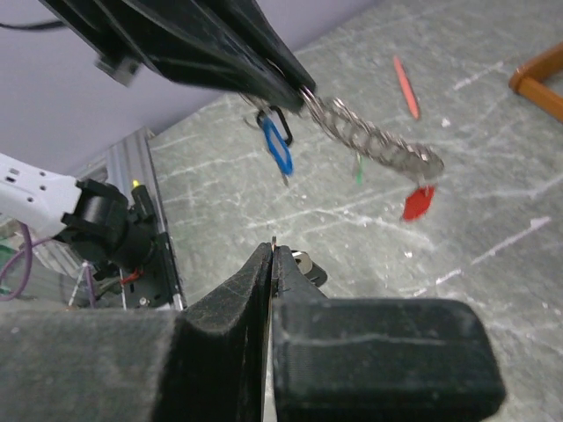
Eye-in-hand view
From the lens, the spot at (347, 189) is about 0.479 metres away.
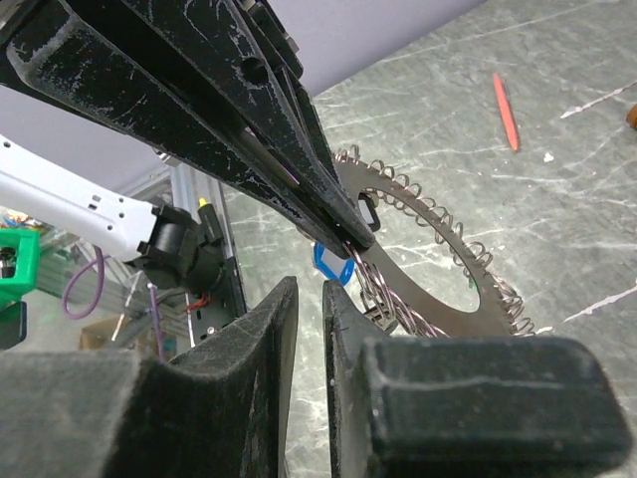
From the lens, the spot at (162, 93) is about 0.112 metres away.
